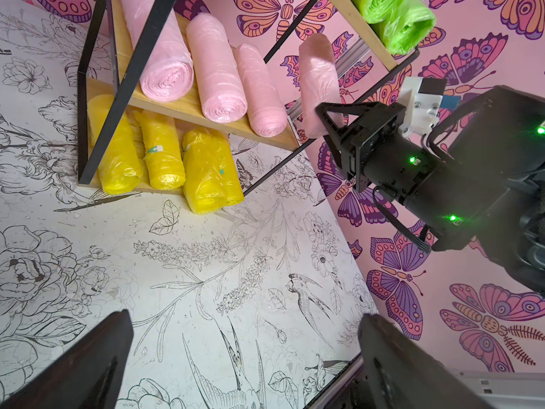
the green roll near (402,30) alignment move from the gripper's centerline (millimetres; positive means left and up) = -179, +113
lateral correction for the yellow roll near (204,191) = left
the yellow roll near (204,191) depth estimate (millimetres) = 397
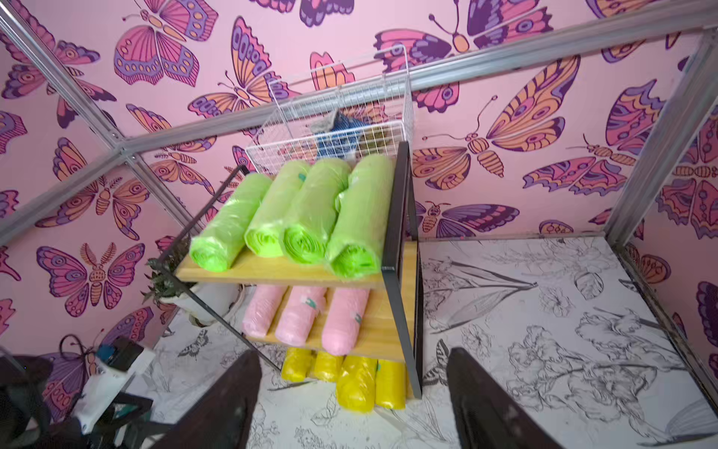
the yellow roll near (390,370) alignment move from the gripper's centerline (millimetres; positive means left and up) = -65, -336
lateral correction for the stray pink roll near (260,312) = left
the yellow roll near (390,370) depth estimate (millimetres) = 450
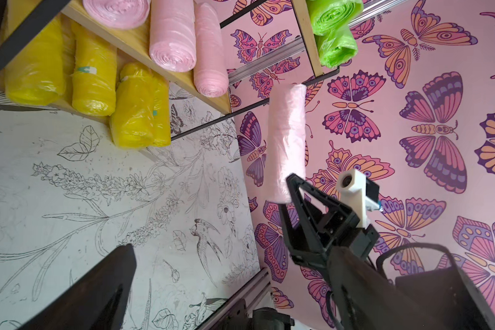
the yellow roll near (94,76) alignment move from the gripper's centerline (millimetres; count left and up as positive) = +204, +26
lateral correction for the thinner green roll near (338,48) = right
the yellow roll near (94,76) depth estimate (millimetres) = 310
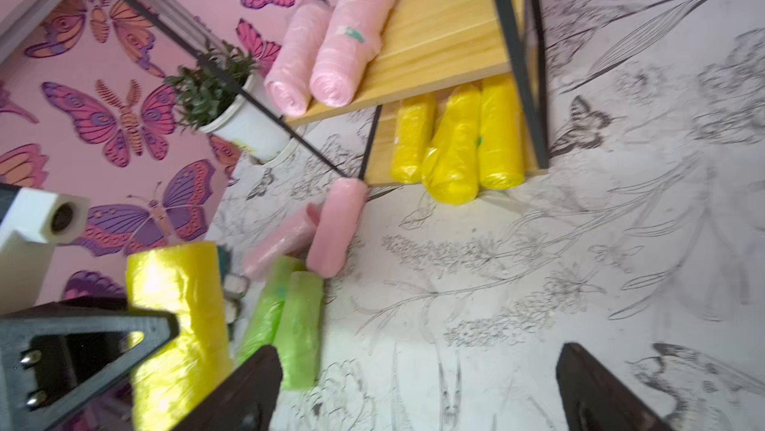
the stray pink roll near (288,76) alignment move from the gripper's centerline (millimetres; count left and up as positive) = +140, +39
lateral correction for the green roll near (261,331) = left
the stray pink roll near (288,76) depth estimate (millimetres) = 331
